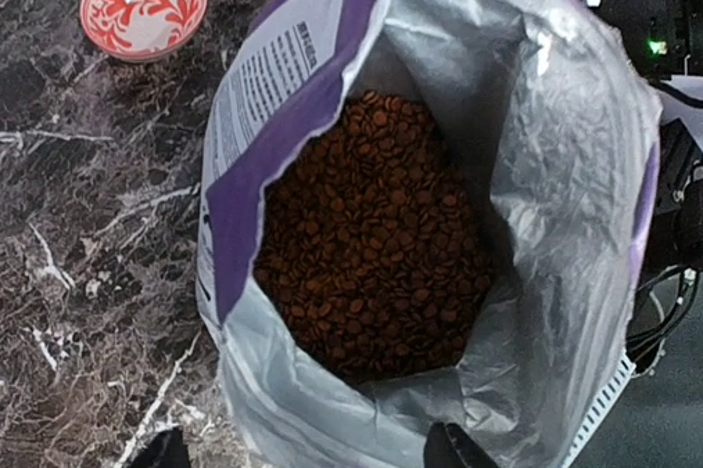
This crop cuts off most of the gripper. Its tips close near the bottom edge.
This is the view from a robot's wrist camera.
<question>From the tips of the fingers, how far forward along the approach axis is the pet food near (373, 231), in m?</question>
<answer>Close to 0.167 m.</answer>
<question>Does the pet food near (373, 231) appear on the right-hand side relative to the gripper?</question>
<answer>Yes</answer>
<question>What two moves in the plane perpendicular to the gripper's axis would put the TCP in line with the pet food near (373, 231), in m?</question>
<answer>Move 0.038 m to the right and 0.034 m down.</answer>
